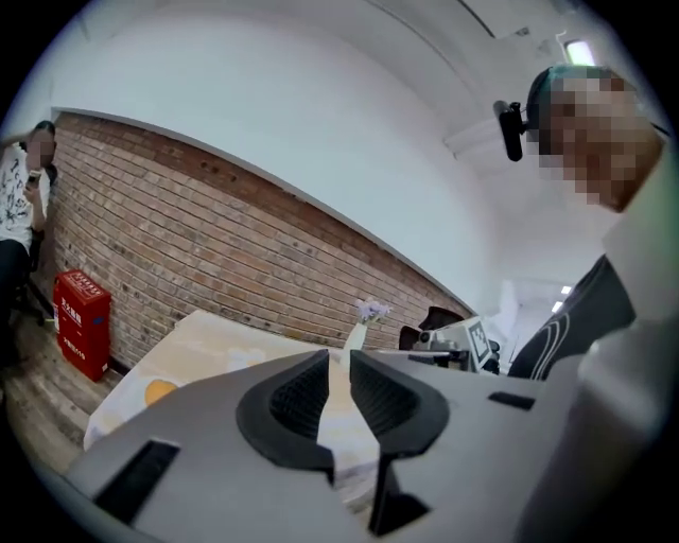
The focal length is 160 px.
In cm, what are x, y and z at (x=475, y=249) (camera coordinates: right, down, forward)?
(162.5, -25.2, 156.2)

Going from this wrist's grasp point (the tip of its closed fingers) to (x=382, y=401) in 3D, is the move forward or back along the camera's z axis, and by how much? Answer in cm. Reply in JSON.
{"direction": "back", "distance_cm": 3.6}

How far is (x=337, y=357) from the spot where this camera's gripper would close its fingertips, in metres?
0.741

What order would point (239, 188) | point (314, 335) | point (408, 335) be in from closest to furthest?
point (239, 188), point (314, 335), point (408, 335)

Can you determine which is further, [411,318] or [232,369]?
[411,318]

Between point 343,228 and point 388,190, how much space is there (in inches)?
15.16

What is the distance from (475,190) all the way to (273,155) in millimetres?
2249

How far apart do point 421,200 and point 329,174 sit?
738 millimetres

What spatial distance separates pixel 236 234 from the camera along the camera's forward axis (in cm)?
71.9

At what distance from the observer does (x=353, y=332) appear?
27.55 inches

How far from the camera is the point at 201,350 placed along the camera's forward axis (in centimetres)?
35.6

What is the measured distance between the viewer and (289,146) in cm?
65.8

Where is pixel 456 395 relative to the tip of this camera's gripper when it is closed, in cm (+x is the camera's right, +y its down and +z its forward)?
(3.9, -0.4, -6.4)

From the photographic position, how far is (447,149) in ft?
4.017

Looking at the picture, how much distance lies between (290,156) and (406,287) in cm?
121.4

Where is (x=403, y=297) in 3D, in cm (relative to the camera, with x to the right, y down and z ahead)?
(52.9, 21.9, 125.2)

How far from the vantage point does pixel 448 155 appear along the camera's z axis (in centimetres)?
123.2

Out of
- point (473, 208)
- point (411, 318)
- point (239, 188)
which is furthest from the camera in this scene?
point (473, 208)

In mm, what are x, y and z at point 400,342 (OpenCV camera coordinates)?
(454, 529, 1089)

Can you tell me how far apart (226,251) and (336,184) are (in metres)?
0.665

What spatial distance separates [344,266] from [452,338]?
0.826 meters

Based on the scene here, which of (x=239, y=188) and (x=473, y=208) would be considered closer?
(x=239, y=188)

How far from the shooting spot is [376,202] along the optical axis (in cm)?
89.8

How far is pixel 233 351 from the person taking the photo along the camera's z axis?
1.443ft

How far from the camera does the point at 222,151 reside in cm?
53.9

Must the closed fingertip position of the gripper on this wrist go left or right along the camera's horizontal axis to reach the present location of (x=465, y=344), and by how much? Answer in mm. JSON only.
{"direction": "right", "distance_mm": 155}
